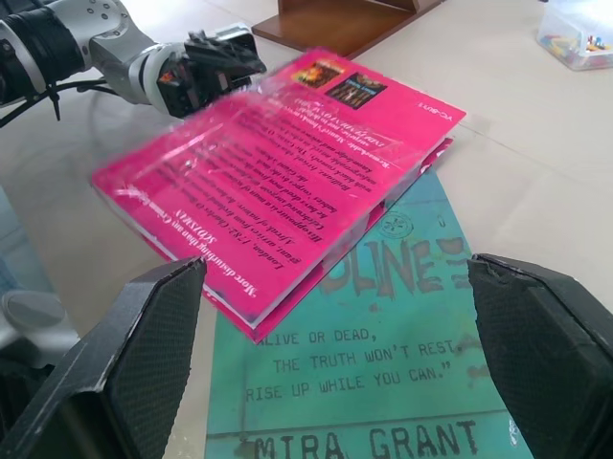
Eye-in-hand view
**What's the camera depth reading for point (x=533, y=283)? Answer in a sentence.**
From the lens, point (x=533, y=283) is about 0.073 m away.

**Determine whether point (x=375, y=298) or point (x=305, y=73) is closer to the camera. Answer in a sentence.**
Of point (x=375, y=298) and point (x=305, y=73), the shallower in depth is point (x=375, y=298).

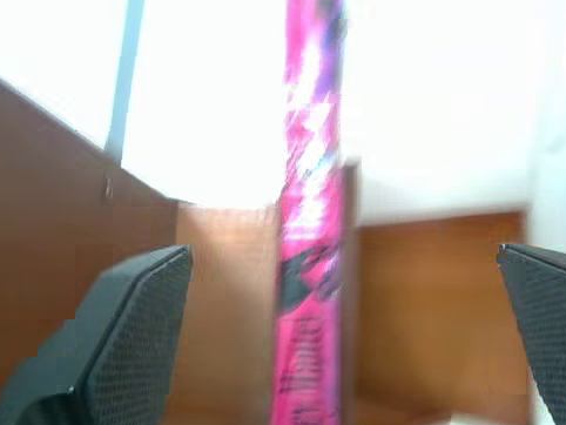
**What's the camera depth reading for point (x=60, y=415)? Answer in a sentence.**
From the lens, point (x=60, y=415) is about 0.060 m away.

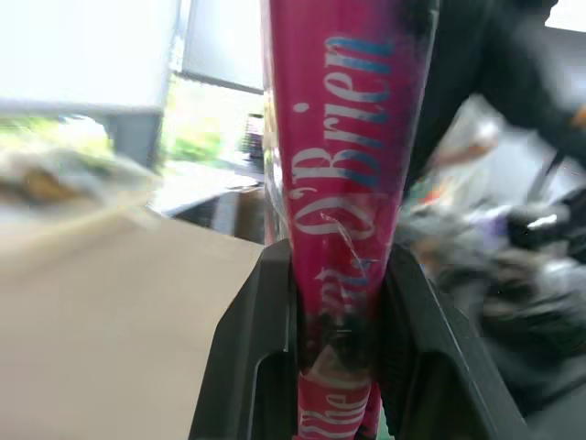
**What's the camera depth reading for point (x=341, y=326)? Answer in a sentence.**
From the lens, point (x=341, y=326) is about 0.069 m away.

